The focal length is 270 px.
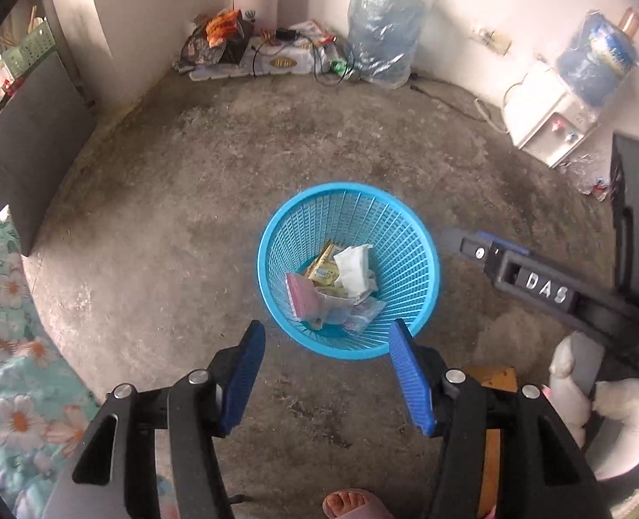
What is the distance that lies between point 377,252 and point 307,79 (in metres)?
0.696

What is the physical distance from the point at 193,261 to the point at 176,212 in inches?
5.54

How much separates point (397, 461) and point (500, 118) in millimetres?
1311

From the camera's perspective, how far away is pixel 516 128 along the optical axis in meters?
0.801

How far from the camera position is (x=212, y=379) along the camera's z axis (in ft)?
0.287

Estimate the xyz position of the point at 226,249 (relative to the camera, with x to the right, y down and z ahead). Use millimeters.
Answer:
(-205, -21, 577)

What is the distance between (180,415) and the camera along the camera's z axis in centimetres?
6.7

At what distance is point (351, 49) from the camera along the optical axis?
29.49 inches

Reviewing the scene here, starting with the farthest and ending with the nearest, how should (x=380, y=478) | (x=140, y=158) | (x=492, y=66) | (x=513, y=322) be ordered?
(x=492, y=66) > (x=140, y=158) > (x=513, y=322) > (x=380, y=478)

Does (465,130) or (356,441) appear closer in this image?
(356,441)

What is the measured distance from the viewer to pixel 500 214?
68.6cm

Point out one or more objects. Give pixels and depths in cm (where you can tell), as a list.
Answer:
- yellow wrapper (322, 270): 53.8 cm
- water jug (379, 37)
- water dispenser (551, 120)
- floral bed cover (6, 353)
- crumpled white tissue (353, 265): 50.7 cm
- pink packet (303, 296)

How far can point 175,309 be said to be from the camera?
1.719 feet

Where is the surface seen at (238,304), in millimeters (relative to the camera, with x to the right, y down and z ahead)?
(-169, 93, 541)

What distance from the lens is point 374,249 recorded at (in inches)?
20.03

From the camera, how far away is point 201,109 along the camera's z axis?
0.713m

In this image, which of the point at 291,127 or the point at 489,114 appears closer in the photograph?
the point at 291,127

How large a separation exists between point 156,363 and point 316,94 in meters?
0.887
